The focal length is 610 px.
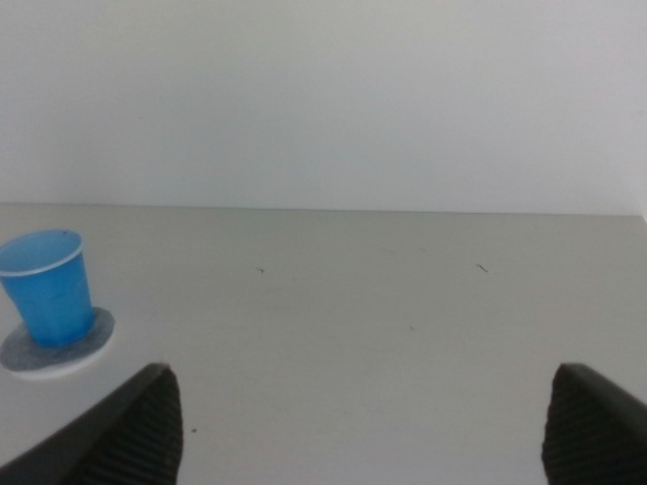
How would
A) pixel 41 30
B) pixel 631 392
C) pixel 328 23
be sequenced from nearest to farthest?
1. pixel 631 392
2. pixel 328 23
3. pixel 41 30

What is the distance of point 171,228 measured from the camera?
0.666m

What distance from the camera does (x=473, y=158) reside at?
2.095 ft

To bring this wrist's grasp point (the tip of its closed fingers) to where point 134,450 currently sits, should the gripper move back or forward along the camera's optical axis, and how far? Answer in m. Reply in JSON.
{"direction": "back", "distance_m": 0.026}

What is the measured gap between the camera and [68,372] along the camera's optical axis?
0.450 m

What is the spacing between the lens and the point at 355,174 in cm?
66.9

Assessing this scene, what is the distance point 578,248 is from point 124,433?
0.579m

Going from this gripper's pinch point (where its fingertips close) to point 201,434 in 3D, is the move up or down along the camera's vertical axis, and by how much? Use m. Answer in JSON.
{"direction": "down", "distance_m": 0.095}

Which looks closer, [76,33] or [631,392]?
[631,392]

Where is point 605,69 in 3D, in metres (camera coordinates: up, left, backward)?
(0.163, -0.266, -0.573)

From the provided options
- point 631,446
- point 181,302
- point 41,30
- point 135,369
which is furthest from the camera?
point 41,30

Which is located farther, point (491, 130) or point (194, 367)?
point (491, 130)

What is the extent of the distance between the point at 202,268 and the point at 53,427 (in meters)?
0.213

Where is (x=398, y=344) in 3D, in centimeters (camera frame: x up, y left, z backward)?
(-8.0, -5.9, -47.8)

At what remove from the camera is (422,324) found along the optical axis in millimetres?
500

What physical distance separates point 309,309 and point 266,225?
16.7 cm

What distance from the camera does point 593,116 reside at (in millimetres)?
597

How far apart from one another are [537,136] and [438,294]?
0.207 metres

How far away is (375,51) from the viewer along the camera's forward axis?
597 mm

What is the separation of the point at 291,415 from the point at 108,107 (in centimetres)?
42.8

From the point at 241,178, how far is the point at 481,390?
0.377 m

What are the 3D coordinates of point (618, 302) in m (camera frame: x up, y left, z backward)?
(-0.051, -0.250, -0.516)

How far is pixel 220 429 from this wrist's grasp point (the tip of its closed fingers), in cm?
31.3

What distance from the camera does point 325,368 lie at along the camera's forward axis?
458 mm

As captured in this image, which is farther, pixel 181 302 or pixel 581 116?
pixel 581 116

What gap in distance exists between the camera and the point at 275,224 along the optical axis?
0.665 metres

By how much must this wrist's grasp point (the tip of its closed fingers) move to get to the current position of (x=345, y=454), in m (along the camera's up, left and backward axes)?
(-0.102, -0.005, -0.266)
